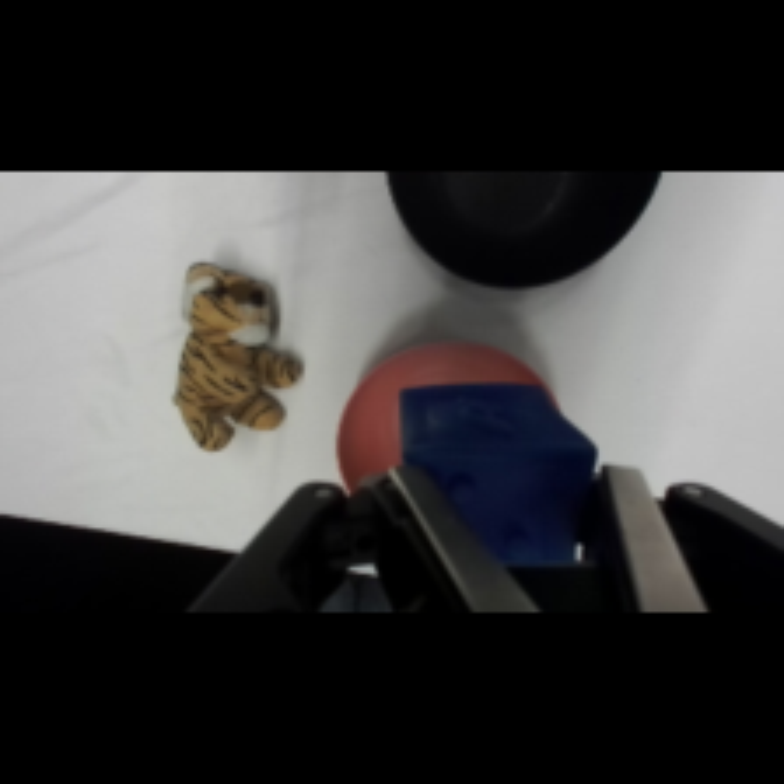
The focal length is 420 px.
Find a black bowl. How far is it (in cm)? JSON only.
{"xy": [523, 218], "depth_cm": 33.1}
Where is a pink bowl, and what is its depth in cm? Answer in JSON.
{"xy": [383, 411], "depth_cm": 36.3}
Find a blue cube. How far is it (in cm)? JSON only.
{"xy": [491, 470], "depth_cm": 11.8}
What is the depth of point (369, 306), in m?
0.357
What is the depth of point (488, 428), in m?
0.128
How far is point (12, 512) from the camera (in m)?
0.424
